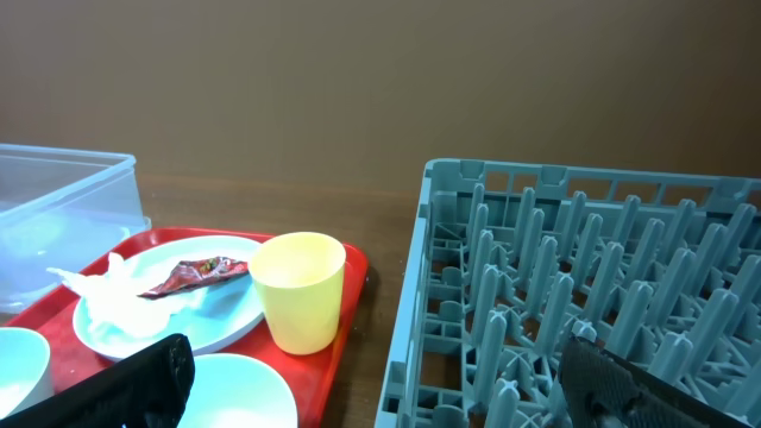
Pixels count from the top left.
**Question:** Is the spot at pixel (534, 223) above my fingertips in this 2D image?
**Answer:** yes

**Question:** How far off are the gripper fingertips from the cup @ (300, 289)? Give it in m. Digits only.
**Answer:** 0.194

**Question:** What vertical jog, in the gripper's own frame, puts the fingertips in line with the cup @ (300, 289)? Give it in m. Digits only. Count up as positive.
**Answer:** -0.096

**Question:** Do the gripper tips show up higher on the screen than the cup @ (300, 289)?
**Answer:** no

